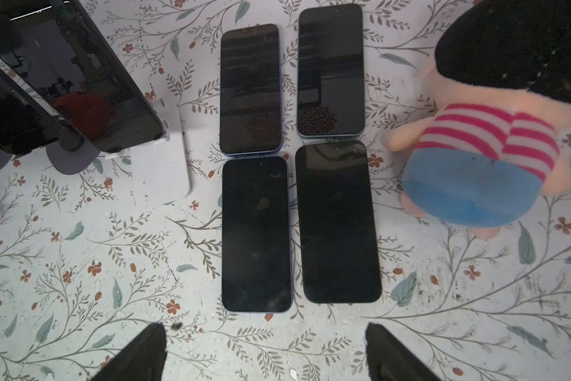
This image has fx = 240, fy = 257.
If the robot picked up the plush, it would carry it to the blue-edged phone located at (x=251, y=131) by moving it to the left in the frame.
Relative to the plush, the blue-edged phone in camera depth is farther.
